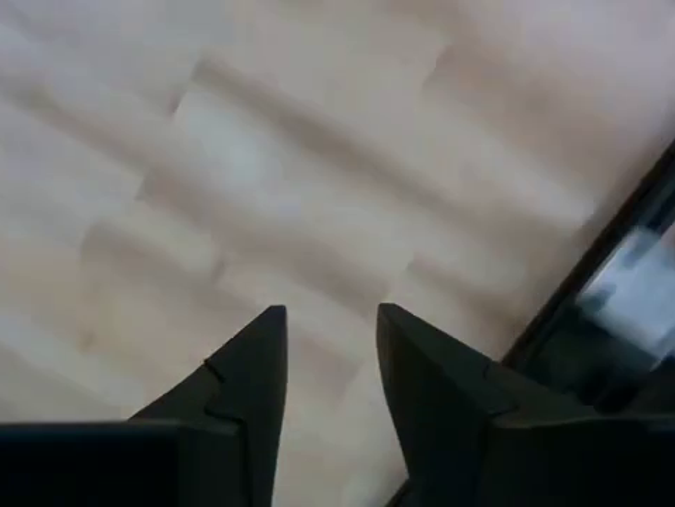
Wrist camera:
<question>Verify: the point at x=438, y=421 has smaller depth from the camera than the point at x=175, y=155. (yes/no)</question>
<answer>Yes.</answer>
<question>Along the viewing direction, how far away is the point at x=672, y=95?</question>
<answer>11.3 inches.</answer>
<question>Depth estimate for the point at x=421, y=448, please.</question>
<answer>3.3 inches.</answer>
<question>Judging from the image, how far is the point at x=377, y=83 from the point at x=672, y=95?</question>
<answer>6.8 inches.</answer>
